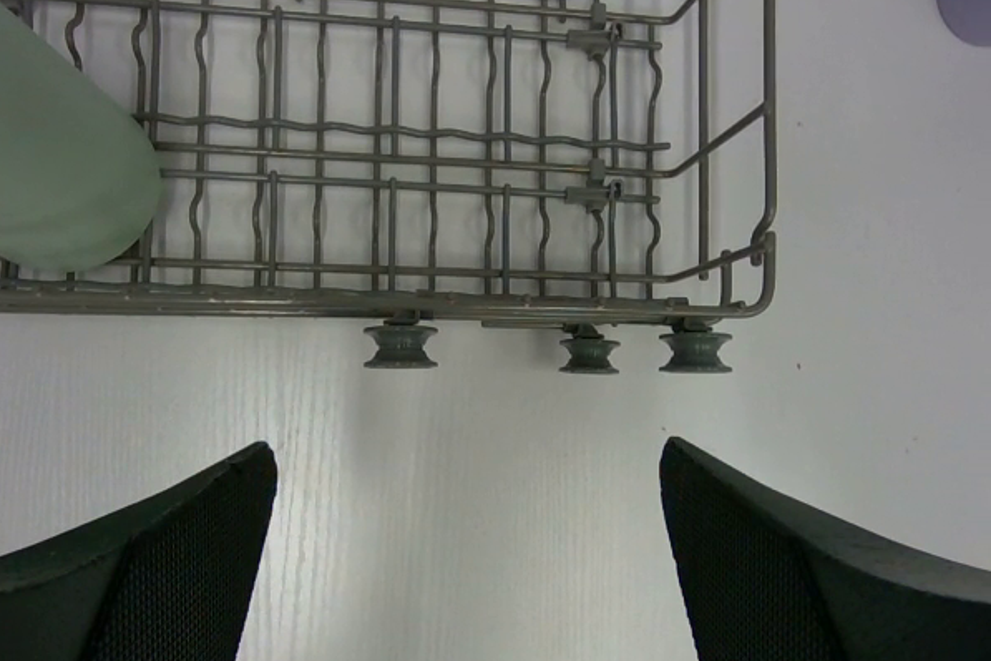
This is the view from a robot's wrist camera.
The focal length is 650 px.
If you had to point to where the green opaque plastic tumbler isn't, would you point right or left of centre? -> Right.
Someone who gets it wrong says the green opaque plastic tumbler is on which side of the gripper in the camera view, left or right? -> Right.
